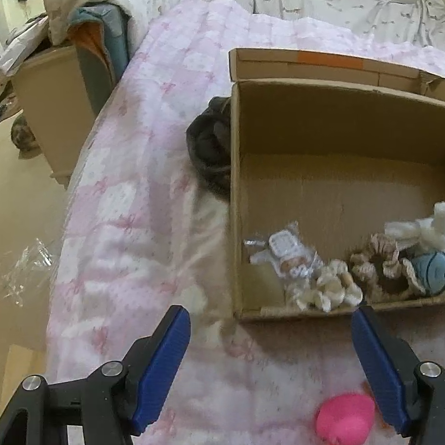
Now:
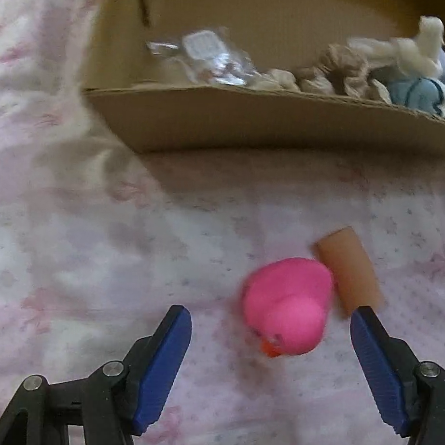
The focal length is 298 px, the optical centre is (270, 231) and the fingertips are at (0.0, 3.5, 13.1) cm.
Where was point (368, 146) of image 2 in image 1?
[399, 311]
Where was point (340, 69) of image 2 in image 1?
[379, 253]
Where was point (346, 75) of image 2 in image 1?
[384, 258]
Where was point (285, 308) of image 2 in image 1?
[343, 423]
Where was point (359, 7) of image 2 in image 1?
[393, 184]
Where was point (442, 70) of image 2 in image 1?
out of view
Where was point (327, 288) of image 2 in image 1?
[370, 410]
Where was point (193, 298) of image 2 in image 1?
[283, 419]
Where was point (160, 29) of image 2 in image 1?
[249, 225]
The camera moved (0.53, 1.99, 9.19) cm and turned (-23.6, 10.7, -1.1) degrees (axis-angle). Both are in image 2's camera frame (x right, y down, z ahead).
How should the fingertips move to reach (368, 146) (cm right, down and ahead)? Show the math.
Match in image 1: (399, 311)
Lens distortion: too large to triangulate
Depth ≈ 17.1 cm
Right of the camera ≈ 6.0 cm
Down from the camera ≈ -5.2 cm
From the fingertips = (right, down, depth) - fingertips = (6.0, -5.2, 17.1) - (0.0, 3.5, 13.1) = (6.0, -8.7, 4.0) cm
Between the fingers? no
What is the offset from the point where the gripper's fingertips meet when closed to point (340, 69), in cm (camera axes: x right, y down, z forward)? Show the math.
Match in image 1: (379, 253)
Lens distortion: too large to triangulate
Depth ≈ 17.5 cm
Right of the camera ≈ 4.7 cm
Down from the camera ≈ -10.9 cm
From the fingertips = (right, down, depth) - fingertips = (4.7, -10.9, 17.5) - (0.0, 3.5, 13.1) = (4.7, -14.4, 4.4) cm
Between the fingers? no
